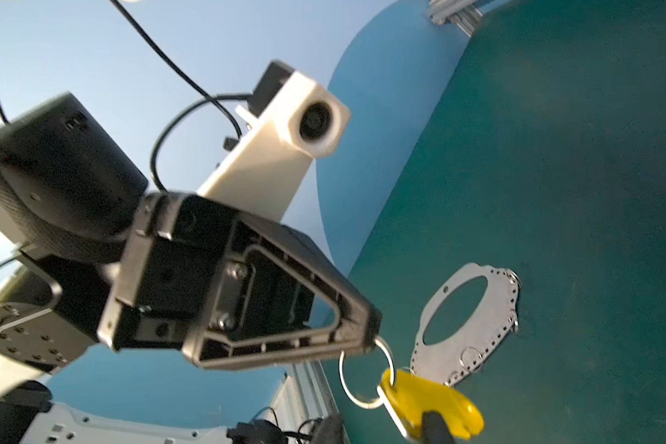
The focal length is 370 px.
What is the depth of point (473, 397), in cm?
37.2
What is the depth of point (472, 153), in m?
0.569
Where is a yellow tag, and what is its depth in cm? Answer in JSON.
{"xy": [416, 395], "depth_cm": 12.8}
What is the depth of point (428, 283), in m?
0.517
